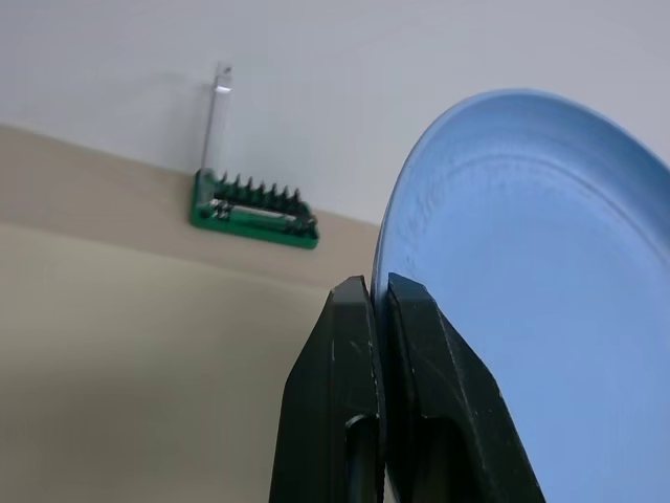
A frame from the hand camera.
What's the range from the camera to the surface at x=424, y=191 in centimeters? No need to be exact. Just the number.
13

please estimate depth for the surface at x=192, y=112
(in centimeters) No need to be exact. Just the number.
50

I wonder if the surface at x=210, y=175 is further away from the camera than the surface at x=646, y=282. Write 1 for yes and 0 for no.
1

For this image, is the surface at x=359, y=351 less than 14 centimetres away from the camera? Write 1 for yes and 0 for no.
1

